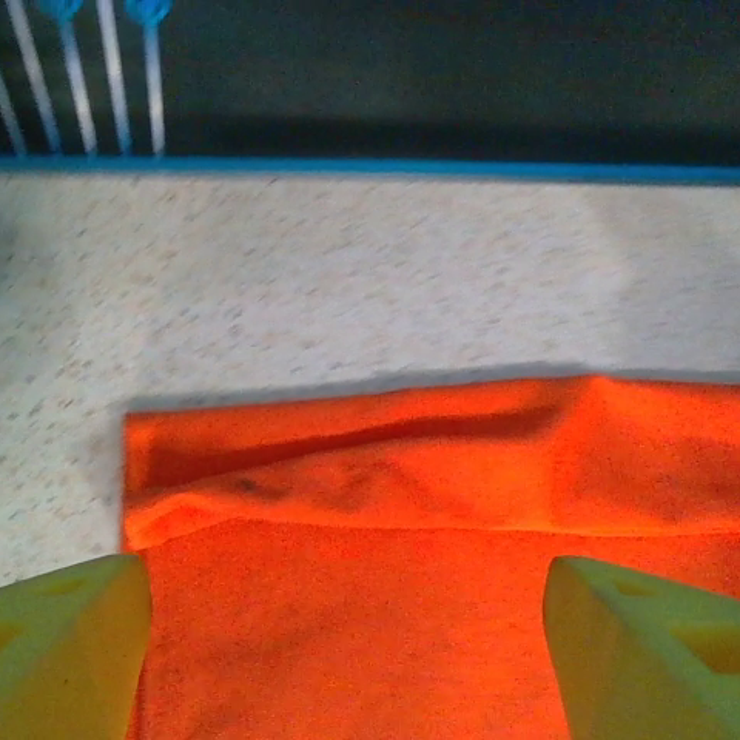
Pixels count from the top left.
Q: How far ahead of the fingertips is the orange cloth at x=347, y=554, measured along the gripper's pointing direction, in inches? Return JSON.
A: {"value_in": 5.6}
